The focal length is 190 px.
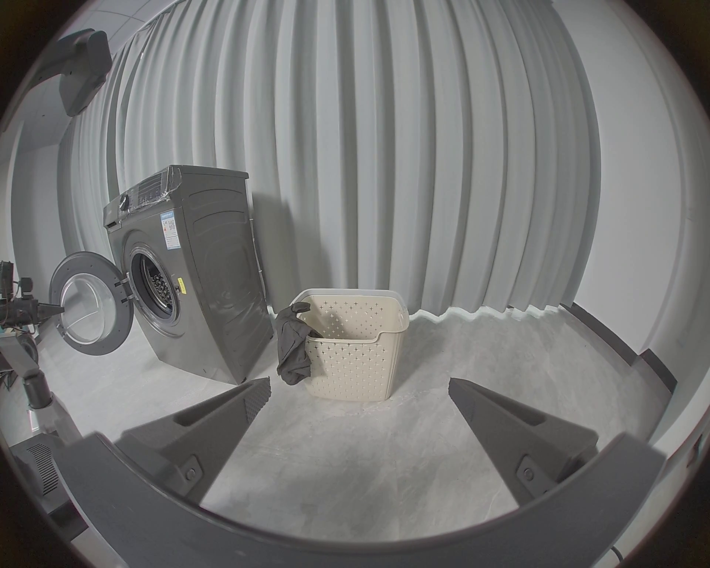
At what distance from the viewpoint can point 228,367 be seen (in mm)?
628

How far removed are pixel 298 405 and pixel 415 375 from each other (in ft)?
1.636

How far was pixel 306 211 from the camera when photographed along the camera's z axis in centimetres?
94.1

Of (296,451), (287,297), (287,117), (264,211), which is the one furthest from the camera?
(287,297)

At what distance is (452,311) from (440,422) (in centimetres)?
78.6

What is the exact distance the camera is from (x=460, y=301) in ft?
3.729

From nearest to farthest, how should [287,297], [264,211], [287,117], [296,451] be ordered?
1. [296,451]
2. [287,117]
3. [264,211]
4. [287,297]

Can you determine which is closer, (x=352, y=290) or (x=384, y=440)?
(x=384, y=440)

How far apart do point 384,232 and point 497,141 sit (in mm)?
780

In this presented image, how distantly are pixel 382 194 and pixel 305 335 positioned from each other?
736 mm

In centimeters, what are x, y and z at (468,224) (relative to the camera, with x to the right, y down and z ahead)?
(60.7, -31.8, 92.8)

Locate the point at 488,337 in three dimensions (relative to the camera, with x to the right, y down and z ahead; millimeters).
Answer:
(761, 312, 953)

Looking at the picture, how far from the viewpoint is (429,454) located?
1.500 feet

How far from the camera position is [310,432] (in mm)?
544

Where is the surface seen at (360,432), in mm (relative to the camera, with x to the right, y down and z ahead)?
(15, 504, 546)

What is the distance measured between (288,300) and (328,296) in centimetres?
52.8

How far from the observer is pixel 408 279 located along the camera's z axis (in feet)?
3.493

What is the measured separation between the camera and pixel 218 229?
0.583m

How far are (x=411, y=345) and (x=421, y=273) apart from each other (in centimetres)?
40.3

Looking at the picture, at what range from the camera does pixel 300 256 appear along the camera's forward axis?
100.6 centimetres

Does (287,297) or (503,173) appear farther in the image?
(287,297)

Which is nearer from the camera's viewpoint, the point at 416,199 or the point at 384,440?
the point at 384,440

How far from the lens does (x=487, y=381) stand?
0.684m
